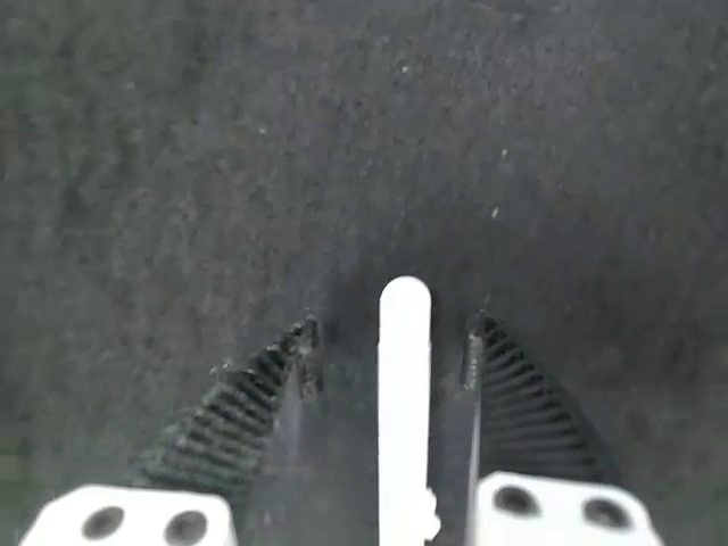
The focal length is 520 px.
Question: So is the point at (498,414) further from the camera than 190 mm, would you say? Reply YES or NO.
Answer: NO

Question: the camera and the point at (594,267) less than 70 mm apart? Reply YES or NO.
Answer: NO

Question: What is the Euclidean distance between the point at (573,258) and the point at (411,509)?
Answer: 81 mm

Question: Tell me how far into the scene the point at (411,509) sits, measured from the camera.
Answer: 143 mm

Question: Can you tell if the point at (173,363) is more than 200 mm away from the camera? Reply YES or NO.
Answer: NO

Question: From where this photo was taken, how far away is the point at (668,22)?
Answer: 106 mm

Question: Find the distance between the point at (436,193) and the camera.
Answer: 120 mm

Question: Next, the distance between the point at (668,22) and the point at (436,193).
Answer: 58 mm

